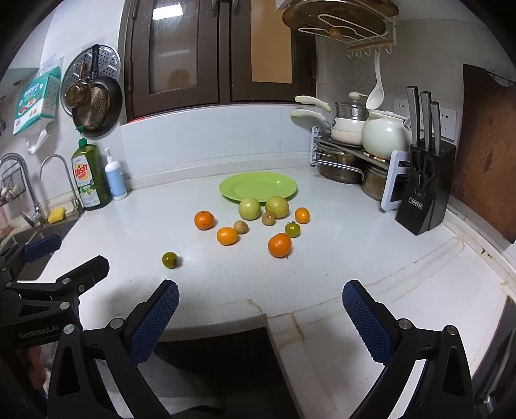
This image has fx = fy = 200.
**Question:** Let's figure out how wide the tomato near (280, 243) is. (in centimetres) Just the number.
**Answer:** 3.9

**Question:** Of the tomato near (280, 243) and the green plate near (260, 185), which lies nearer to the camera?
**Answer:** tomato

